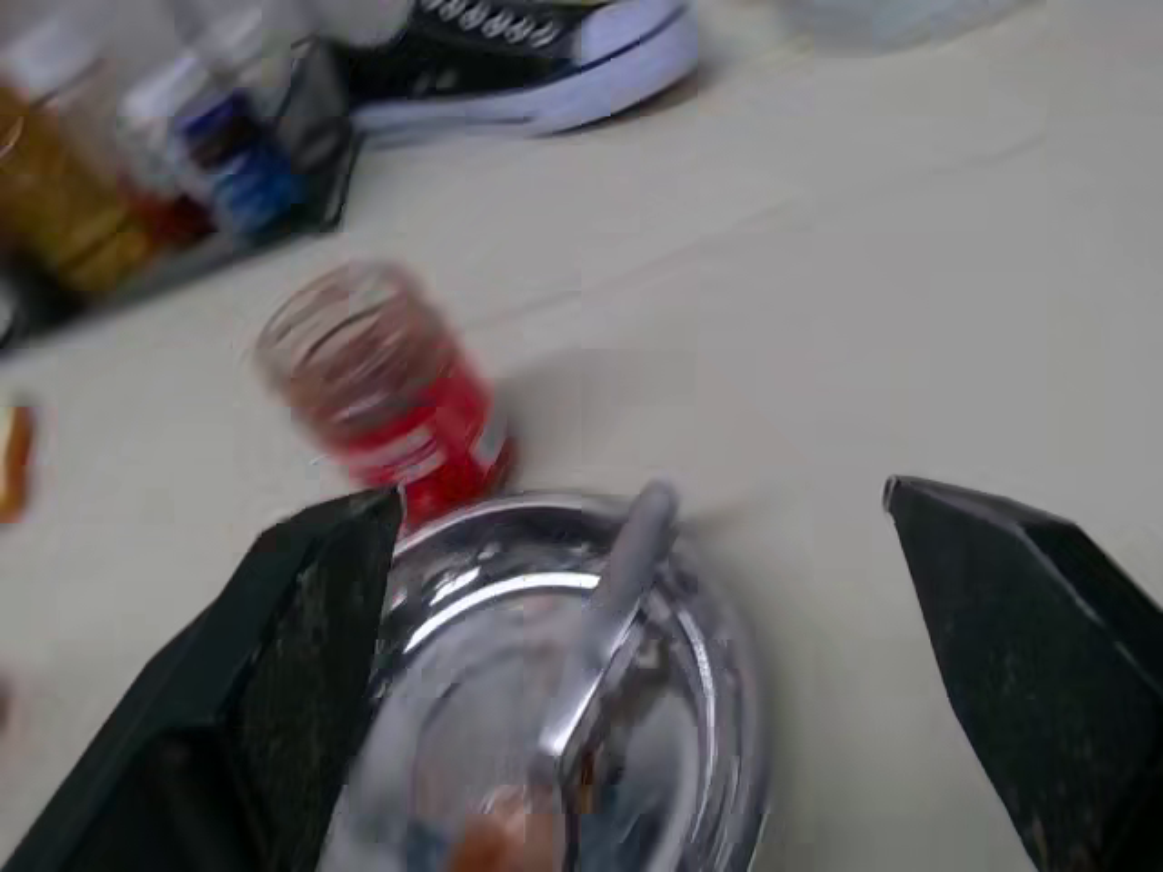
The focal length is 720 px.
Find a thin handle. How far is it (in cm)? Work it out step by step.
Location: (644, 540)
Edge pixels: (538, 781), (667, 484)
Apparent size = sqrt((667 - 538)**2 + (781 - 484)**2) = 324 px
Real size ~ 8.4 cm
Distance = focal length * real size / apparent size = 720 * 8.4 / 324 = 18.7 cm
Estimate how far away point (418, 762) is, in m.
0.200
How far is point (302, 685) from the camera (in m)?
0.068
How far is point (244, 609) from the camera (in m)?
0.065
